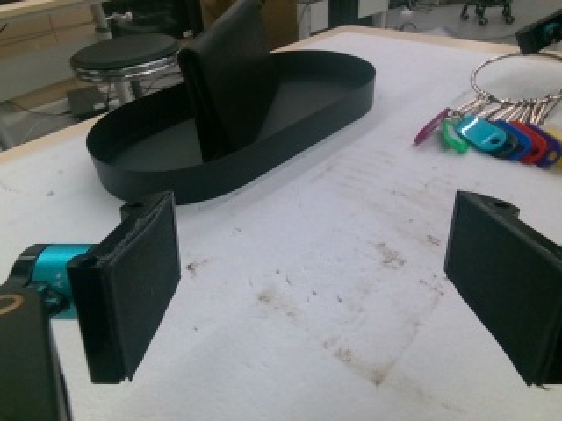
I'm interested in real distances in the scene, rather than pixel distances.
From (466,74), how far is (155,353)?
1.441ft

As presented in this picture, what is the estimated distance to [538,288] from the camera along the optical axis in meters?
0.072

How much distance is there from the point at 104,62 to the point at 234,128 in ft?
2.896

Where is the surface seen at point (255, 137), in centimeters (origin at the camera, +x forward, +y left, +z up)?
(34.9, 2.3, 6.7)

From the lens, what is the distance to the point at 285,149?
0.306 m

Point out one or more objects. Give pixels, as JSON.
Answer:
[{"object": "ring", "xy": [520, 55]}]

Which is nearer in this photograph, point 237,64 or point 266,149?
point 266,149

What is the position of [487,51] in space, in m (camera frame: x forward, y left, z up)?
(0.497, -0.270, 0.208)

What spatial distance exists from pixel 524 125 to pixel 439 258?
0.158 meters

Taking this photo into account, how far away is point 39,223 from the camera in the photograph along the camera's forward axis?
272mm

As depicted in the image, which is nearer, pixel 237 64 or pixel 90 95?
pixel 237 64

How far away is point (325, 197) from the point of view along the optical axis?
271 mm

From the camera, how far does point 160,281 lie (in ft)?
0.296

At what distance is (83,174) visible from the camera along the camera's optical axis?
1.058 feet

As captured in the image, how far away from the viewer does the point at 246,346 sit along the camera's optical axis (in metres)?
0.183

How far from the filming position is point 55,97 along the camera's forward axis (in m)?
2.160

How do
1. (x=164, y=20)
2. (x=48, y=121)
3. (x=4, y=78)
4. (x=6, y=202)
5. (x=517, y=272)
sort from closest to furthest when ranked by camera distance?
(x=517, y=272)
(x=6, y=202)
(x=4, y=78)
(x=48, y=121)
(x=164, y=20)

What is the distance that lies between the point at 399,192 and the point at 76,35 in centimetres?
201.0
